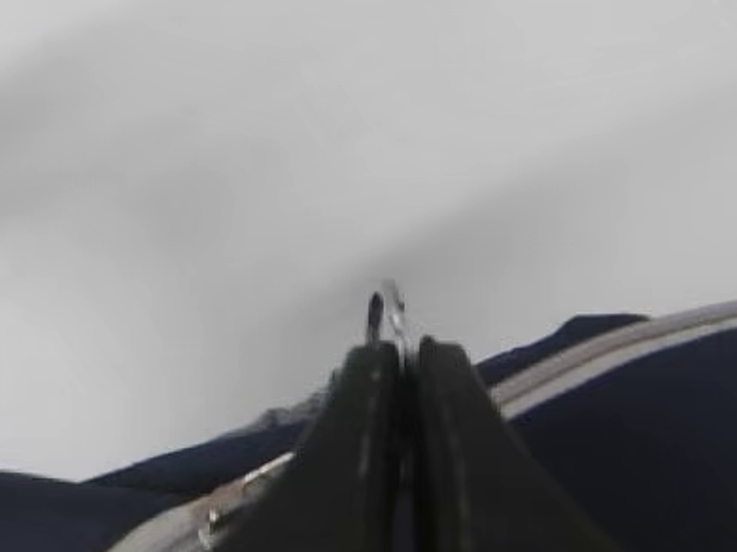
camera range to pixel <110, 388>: 44.1cm
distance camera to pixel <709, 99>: 43.5cm
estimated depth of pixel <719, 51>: 44.9cm
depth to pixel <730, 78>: 43.9cm
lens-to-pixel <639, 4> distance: 48.0cm
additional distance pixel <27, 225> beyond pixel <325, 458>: 42.4cm
